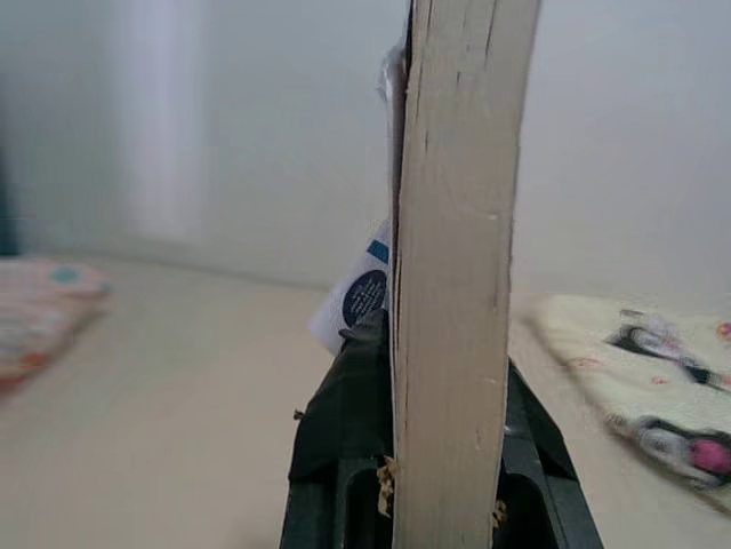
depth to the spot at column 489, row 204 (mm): 61
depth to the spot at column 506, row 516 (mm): 65
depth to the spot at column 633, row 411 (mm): 700
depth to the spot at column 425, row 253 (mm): 63
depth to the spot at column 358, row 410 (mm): 71
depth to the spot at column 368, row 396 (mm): 73
